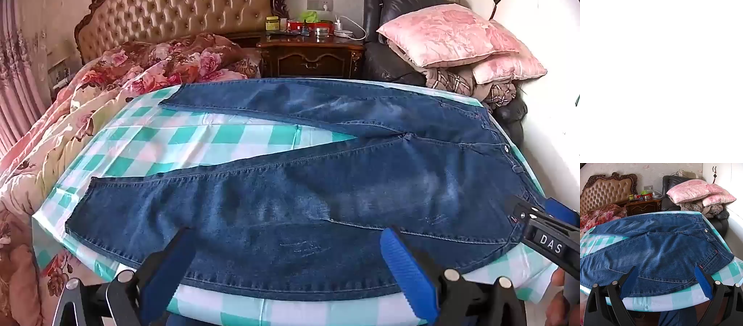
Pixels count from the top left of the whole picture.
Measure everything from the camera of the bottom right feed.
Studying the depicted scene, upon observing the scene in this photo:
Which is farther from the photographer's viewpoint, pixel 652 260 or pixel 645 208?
pixel 645 208

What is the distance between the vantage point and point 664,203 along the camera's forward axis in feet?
2.591

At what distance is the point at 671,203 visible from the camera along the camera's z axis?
0.738 m

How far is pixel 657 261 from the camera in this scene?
9.37 inches

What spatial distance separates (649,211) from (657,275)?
1056 mm

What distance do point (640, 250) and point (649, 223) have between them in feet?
0.635

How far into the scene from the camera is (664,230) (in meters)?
0.330

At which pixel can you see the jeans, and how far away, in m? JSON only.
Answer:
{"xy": [653, 248], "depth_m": 0.280}

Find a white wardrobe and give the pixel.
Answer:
(741, 194)

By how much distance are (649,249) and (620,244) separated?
0.494ft

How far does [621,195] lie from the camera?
3.600 feet

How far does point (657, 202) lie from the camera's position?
100.6 centimetres

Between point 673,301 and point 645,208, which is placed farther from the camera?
point 645,208

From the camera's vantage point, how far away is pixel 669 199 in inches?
33.71

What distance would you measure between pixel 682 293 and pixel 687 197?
0.737 meters

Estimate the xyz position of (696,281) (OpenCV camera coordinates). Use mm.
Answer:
(94, 100, 177)

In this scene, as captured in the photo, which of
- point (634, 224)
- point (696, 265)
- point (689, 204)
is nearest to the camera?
point (696, 265)

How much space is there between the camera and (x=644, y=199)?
1.054 m

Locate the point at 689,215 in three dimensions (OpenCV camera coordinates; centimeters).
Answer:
(18.0, -18.5, 45.1)
